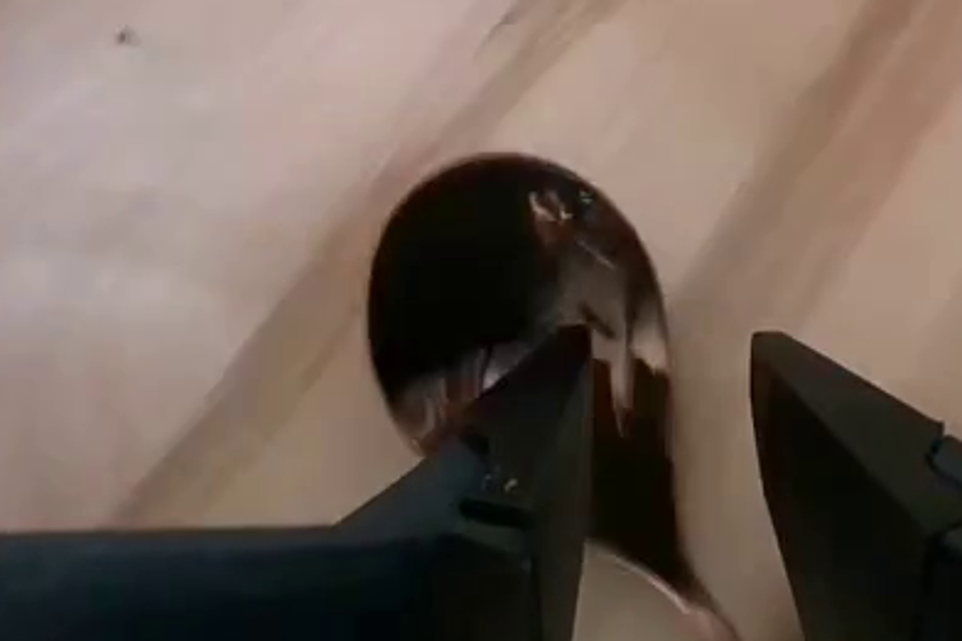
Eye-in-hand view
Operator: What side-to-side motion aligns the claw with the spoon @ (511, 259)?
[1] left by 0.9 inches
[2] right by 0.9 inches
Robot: 1
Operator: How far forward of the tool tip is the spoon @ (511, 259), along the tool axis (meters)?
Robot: 0.013 meters
